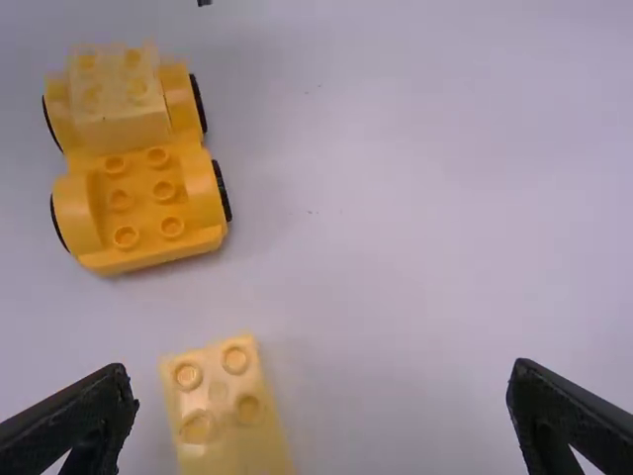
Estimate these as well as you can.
Operator: Tell me which of the point at <527, 241> and the point at <527, 17> sits nearer to the lens.
Robot: The point at <527, 241>.
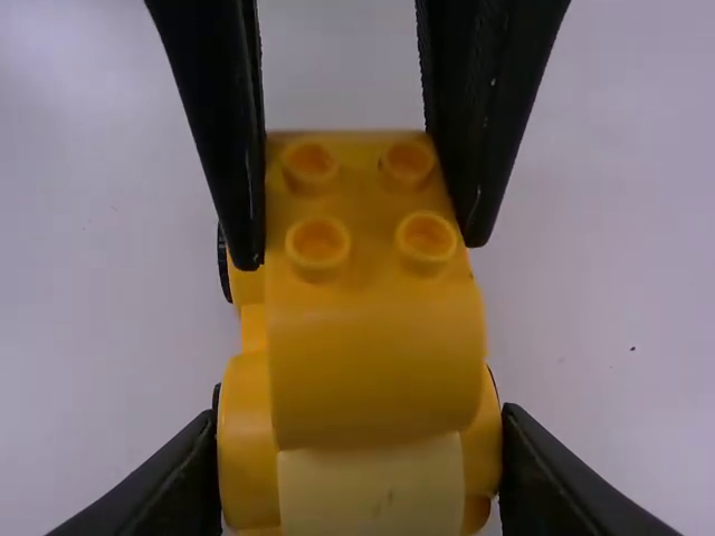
Operator: Tell me which of the point at <649, 319> and the point at <127, 430> sits nearer to the lens.
Robot: The point at <127, 430>.
